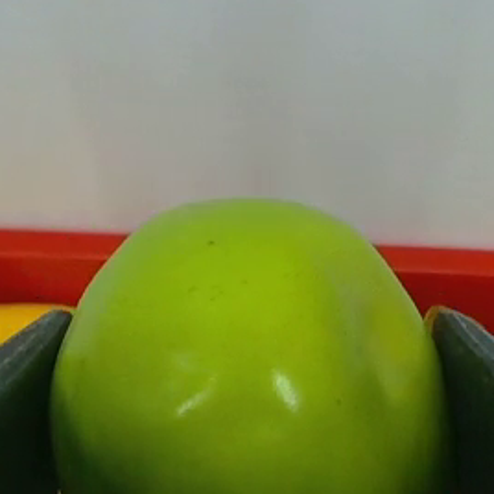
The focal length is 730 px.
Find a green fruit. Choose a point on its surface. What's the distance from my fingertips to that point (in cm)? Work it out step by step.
Where the fingertips would meet: pixel (258, 329), depth: about 14.9 cm
Green fruit: pixel (249, 338), depth: about 10.6 cm
Forward = object depth - fingertip depth = 10.6 - 14.9 = -4.3 cm
Right of the fingertips: about 0.0 cm
Down from the fingertips: about -0.4 cm
Straight-line distance = sqrt(forward^2 + right^2 + down^2) = sqrt((-4.3)^2 + 0.0^2 + (-0.4)^2) = 4.3 cm
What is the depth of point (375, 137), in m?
0.26
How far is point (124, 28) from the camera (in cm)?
21.7
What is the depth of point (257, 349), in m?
0.10
